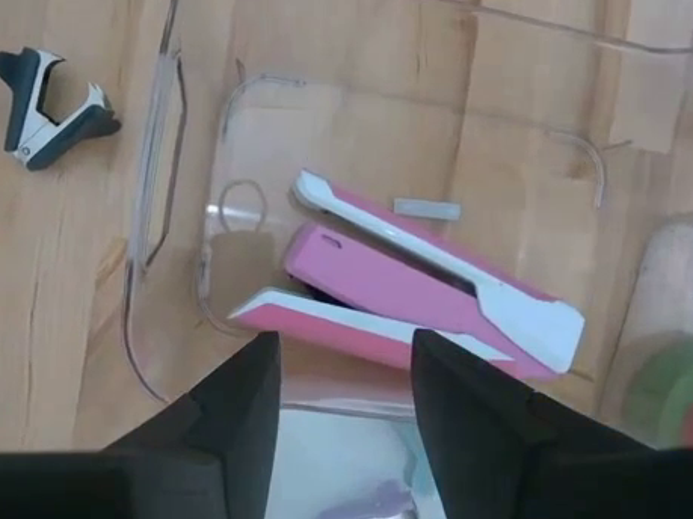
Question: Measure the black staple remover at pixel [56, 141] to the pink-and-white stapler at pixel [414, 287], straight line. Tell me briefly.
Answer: 0.19 metres or so.

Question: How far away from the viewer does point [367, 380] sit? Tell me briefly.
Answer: Approximately 0.27 metres.

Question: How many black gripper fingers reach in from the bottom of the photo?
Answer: two fingers

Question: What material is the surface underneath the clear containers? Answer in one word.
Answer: wood

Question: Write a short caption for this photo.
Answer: Gripper above a pink-and-white stapler in a clear bin

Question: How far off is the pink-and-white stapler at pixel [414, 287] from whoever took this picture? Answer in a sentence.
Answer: I'd say 0.25 metres.

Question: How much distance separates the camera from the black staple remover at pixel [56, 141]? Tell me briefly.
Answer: Roughly 0.23 metres.

